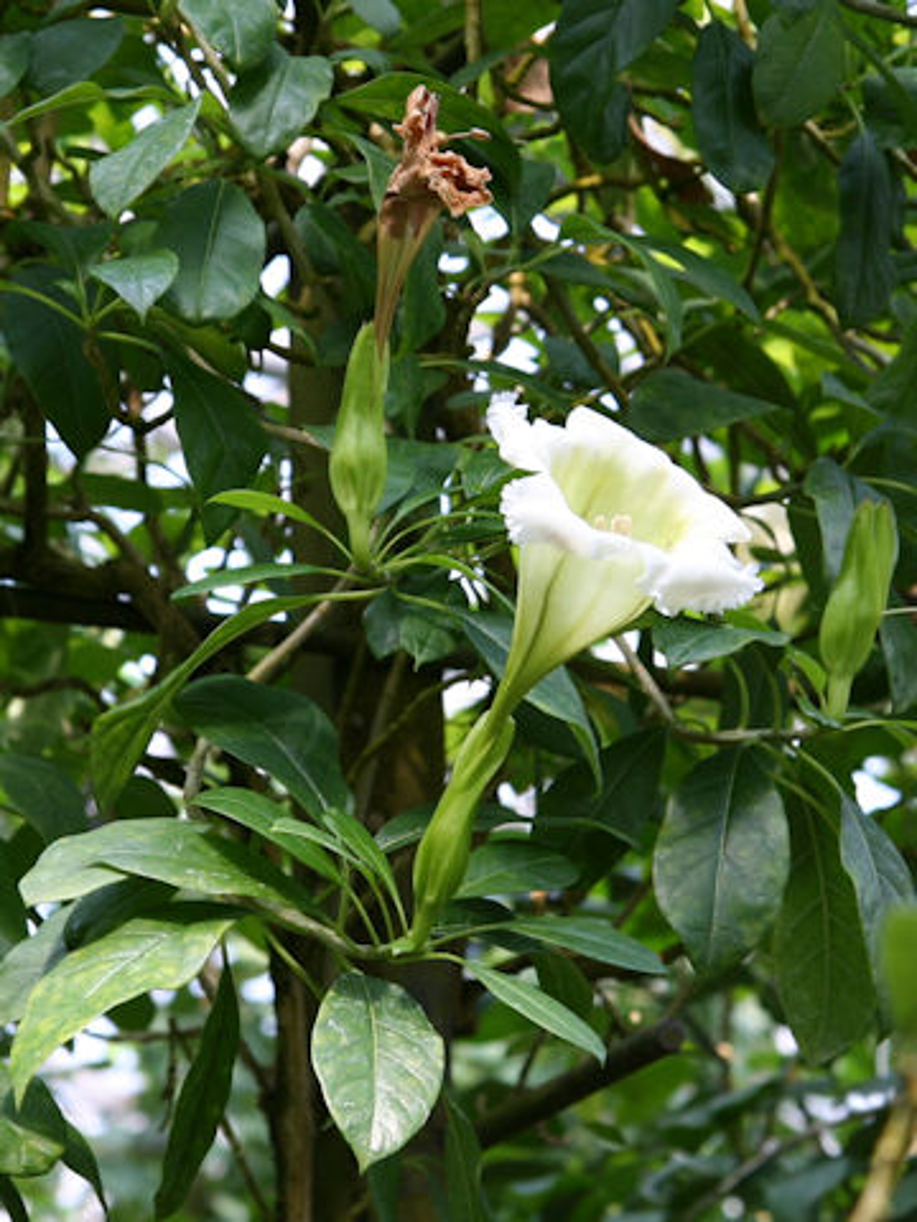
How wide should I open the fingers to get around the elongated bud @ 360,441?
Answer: 2.1 centimetres
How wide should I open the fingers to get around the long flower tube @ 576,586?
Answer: 9.8 centimetres
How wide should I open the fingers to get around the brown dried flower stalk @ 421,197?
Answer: 4.2 centimetres
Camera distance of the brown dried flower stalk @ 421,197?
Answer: 103.7 centimetres
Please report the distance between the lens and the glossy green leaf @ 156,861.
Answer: 104.0 centimetres
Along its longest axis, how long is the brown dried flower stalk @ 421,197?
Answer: 10.4 centimetres
